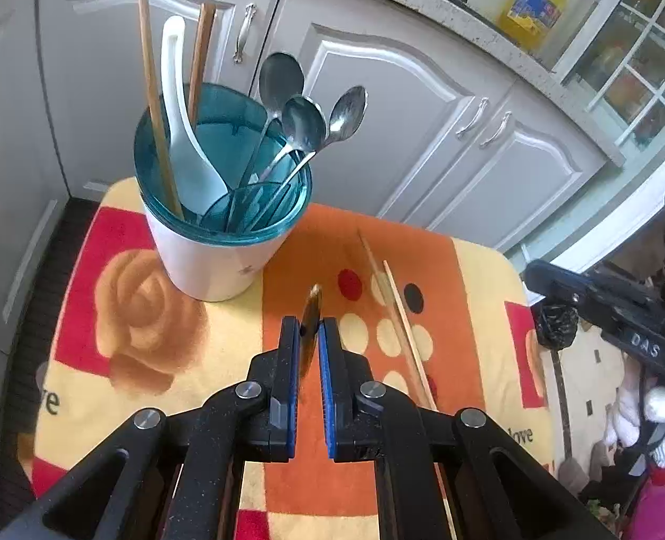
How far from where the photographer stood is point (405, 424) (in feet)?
0.229

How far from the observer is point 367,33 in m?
0.414

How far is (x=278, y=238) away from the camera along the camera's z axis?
0.651 feet

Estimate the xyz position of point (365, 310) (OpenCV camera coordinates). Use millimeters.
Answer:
(34, 42, 331)

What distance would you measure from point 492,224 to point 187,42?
886mm

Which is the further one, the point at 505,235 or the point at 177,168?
the point at 505,235

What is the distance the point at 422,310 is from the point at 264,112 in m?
0.265

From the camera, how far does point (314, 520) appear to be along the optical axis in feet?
0.690

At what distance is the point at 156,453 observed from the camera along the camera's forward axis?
0.181 feet

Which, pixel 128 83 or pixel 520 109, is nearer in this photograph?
pixel 128 83

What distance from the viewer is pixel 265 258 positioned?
0.219 metres

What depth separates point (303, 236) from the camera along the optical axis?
346 millimetres

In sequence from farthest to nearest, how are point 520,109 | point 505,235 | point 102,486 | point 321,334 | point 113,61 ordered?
point 505,235 > point 520,109 > point 113,61 > point 321,334 > point 102,486

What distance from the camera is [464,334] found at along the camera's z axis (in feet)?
1.214

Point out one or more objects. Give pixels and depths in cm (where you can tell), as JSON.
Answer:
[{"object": "white flowered utensil holder", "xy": [216, 253], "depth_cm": 18.4}, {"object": "patterned cloth", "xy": [153, 381], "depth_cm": 21.8}, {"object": "white rice paddle", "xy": [183, 132], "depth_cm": 17.3}, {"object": "yellow oil bottle", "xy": [533, 6]}, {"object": "golden fork", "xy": [312, 311]}]

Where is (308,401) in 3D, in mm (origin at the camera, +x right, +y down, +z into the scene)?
(-19, 113, 262)

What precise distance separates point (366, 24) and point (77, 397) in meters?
0.588

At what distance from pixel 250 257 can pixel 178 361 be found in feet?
0.378
